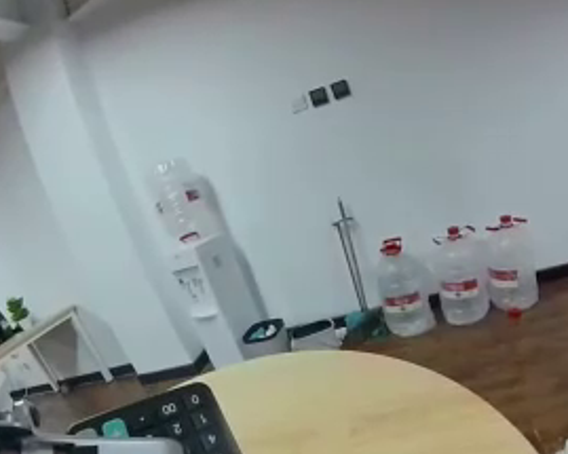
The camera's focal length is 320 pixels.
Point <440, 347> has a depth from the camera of 1355 mm.
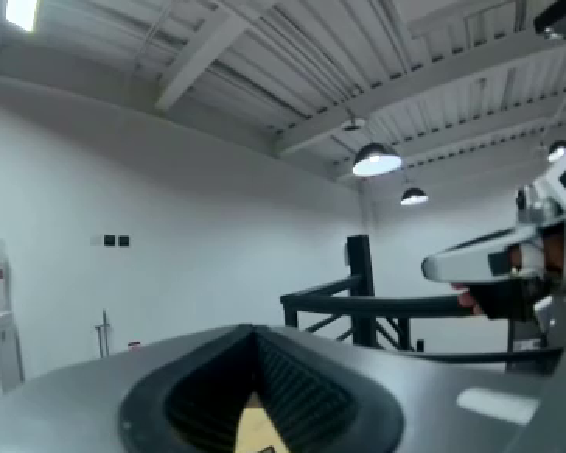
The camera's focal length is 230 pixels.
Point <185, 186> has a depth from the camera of 2053 mm.
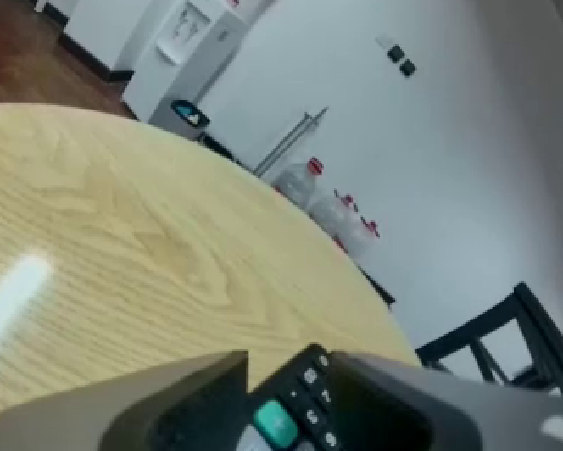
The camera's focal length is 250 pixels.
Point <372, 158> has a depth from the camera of 1607 mm.
